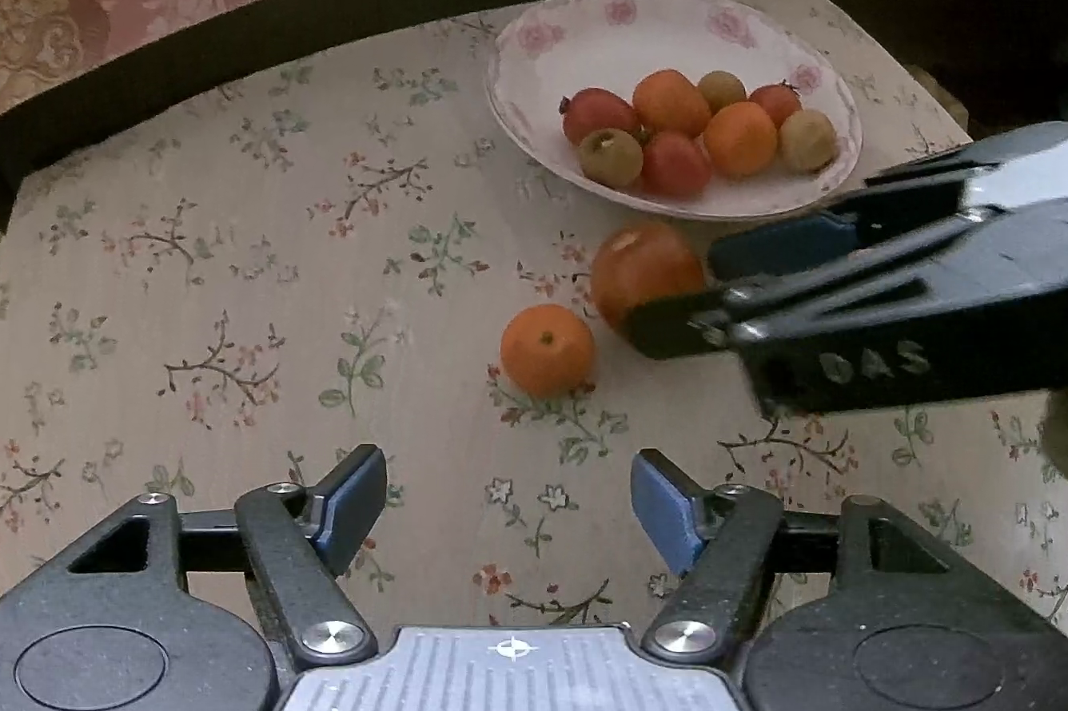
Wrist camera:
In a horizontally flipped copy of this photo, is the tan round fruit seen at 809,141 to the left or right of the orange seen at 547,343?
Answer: left
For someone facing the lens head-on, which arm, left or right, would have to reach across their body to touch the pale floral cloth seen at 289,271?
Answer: left
